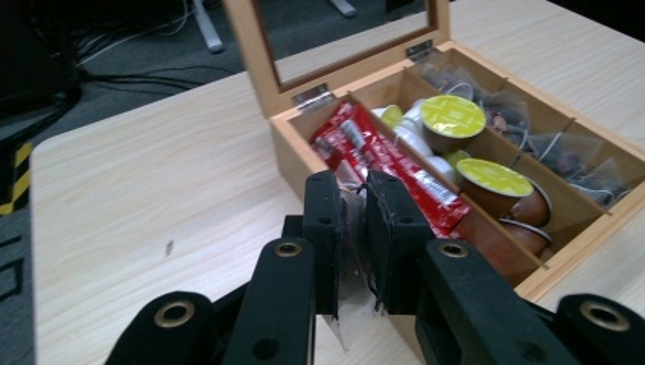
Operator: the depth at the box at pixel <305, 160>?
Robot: 26.4 centimeters
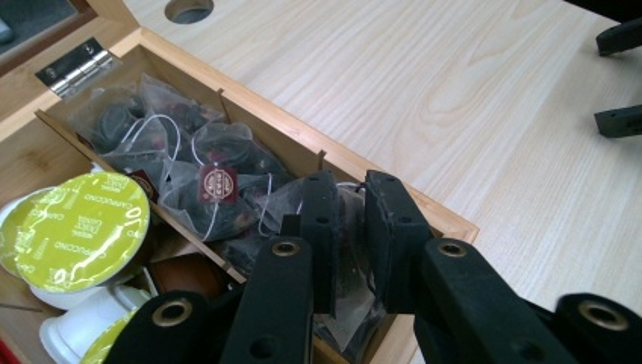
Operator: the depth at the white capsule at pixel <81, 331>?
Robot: 14.3 centimeters
